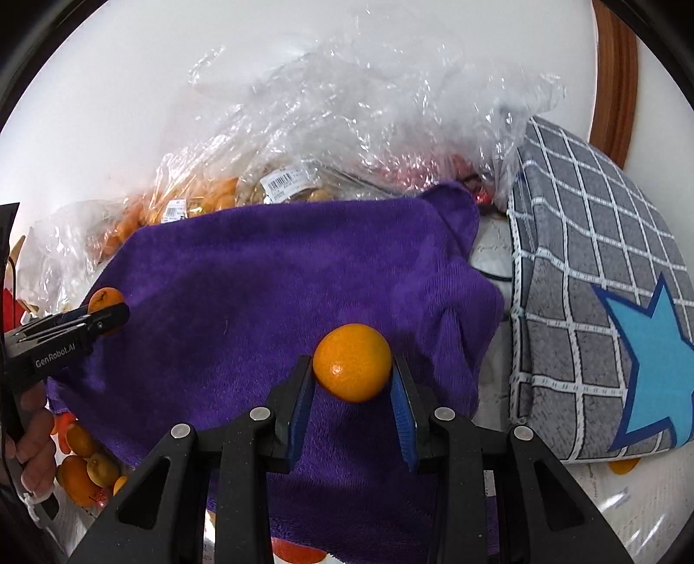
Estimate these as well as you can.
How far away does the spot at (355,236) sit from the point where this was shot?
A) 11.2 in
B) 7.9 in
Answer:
B) 7.9 in
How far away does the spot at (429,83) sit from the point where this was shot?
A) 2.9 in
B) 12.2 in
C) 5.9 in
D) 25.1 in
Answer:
C) 5.9 in
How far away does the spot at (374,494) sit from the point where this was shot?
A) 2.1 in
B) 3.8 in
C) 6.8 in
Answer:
B) 3.8 in
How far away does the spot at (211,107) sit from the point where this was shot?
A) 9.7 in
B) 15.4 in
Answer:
A) 9.7 in
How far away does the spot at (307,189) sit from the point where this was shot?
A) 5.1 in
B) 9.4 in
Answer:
B) 9.4 in
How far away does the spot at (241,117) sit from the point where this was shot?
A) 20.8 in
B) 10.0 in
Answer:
B) 10.0 in
